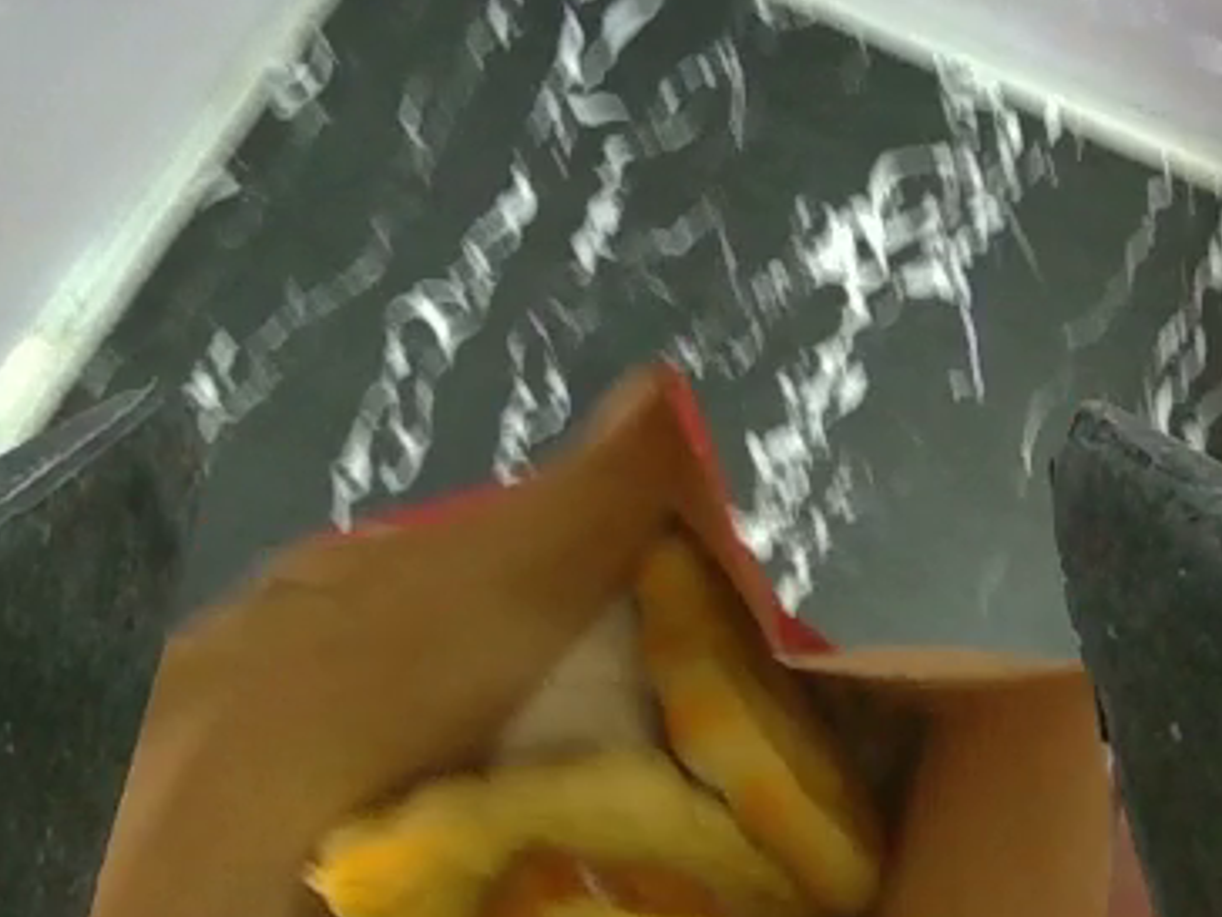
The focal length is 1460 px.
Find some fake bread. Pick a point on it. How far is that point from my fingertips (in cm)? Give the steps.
Where the fingertips would meet: at (619, 426), depth ~ 14.9 cm
Fake bread: at (750, 733), depth ~ 43.6 cm
Forward = object depth - fingertip depth = 43.6 - 14.9 = 28.7 cm
Right of the fingertips ~ 3.6 cm
Down from the fingertips ~ 12.9 cm
Straight-line distance = sqrt(forward**2 + right**2 + down**2) = sqrt(28.7**2 + 3.6**2 + 12.9**2) = 31.7 cm
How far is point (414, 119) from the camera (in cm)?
58.8
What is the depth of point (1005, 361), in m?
0.54
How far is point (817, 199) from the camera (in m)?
0.57
